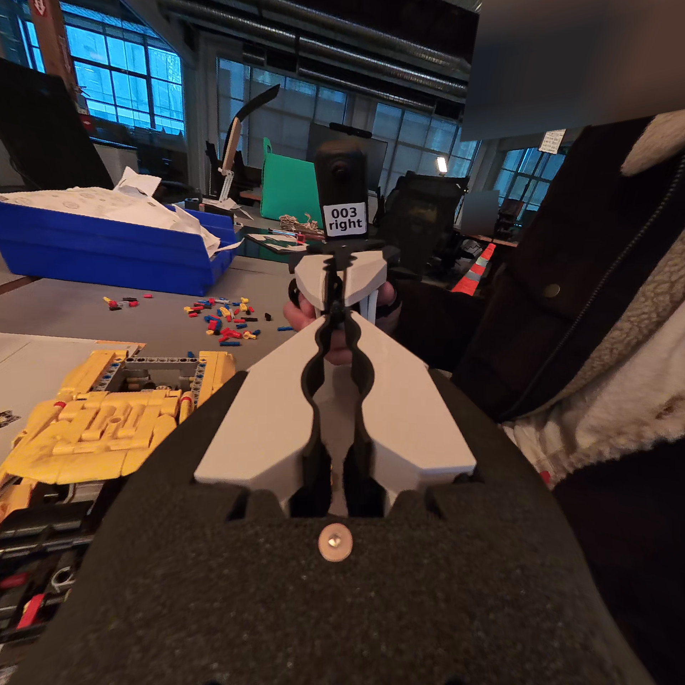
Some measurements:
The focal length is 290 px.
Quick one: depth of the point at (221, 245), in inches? 24.1 inches or so.
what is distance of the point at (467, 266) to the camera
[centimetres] 411.6 centimetres, roughly.
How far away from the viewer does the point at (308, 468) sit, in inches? 2.8 inches, roughly.
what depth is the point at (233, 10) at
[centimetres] That's 432.6 centimetres.
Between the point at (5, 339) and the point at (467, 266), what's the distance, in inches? My estimate is 177.5 inches.
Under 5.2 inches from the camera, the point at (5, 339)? no
